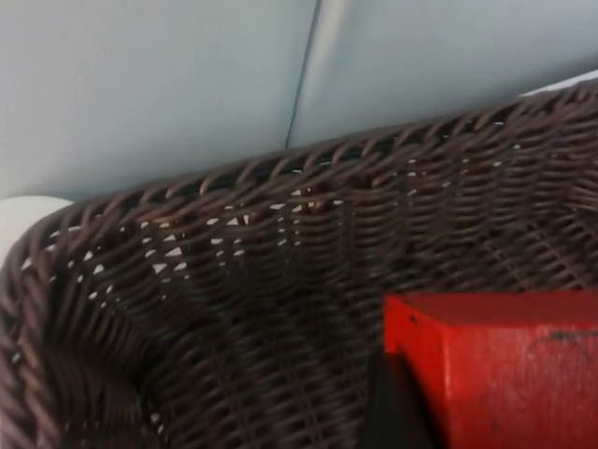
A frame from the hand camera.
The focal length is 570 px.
The depth of the point at (280, 431) is 0.211 m.
Seen from the camera, the point at (48, 383) lies further off than the red cube seen at (505, 375) by about 0.068 m.
The camera sees the point at (39, 315) at a depth of 0.162 m.
distance from the red cube seen at (505, 375) to the point at (403, 77) is roughly 0.237 m
The z-distance from the camera to the point at (403, 77) is 0.299 m.
Checking the point at (72, 155) against the point at (59, 38), the farther from the camera turns out to be the point at (72, 155).
